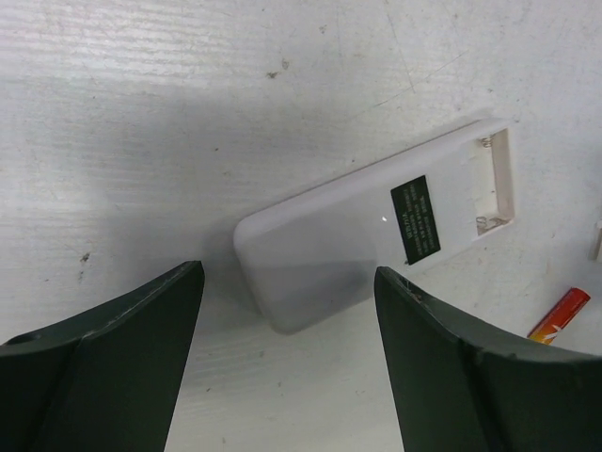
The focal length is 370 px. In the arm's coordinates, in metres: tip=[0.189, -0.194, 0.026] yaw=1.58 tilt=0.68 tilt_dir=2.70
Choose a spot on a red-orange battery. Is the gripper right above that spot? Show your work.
Red-orange battery: pixel (544, 333)
Going straight down, the gripper lands at: (286, 272)
Error right in the picture ≈ 0.167 m
Error up in the picture ≈ -0.067 m
Picture right, in the arm's axes = (cos(yaw), sin(yaw)) = (cos(1.58), sin(1.58)) = (-0.009, 1.000)
Picture up, in the arm's axes = (-sin(yaw), cos(yaw)) = (-1.000, -0.009)
Move = error right × picture right + error up × picture up = 0.167 × (-0.009, 1.000) + (-0.067) × (-1.000, -0.009) = (0.065, 0.168) m
Target = tip + move = (0.189, -0.194) + (0.065, 0.168) = (0.254, -0.026) m
Length of the move = √(0.065² + 0.168²) = 0.180 m
Lined up (within 0.02 m)? 0.180 ≥ 0.02, so no
